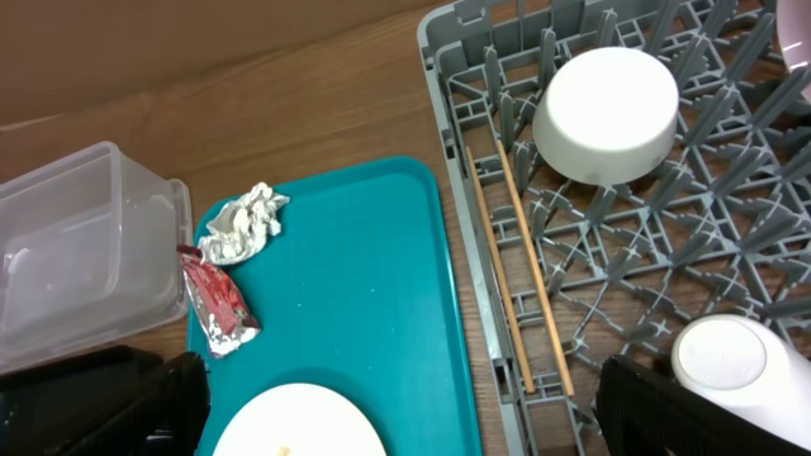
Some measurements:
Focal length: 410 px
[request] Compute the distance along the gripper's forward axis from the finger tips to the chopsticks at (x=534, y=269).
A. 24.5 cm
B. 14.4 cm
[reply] A
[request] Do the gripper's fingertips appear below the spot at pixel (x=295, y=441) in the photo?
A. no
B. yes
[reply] A
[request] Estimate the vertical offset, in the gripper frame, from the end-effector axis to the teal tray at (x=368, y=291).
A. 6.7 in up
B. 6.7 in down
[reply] B
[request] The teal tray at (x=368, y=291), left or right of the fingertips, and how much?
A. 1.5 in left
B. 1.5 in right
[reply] A
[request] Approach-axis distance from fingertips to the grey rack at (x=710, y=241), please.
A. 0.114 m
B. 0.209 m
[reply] B
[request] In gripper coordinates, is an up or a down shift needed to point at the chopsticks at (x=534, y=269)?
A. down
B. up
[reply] A
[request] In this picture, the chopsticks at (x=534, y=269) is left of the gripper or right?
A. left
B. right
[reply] B
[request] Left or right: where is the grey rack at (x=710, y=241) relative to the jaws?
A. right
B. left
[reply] A
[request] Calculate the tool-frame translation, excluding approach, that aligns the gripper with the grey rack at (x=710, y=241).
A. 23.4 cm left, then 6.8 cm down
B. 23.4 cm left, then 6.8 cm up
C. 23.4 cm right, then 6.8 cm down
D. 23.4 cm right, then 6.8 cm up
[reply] C
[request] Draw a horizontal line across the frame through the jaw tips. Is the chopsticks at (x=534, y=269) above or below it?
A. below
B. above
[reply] B
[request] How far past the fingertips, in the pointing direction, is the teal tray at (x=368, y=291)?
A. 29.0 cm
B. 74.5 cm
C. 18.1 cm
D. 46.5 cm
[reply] A
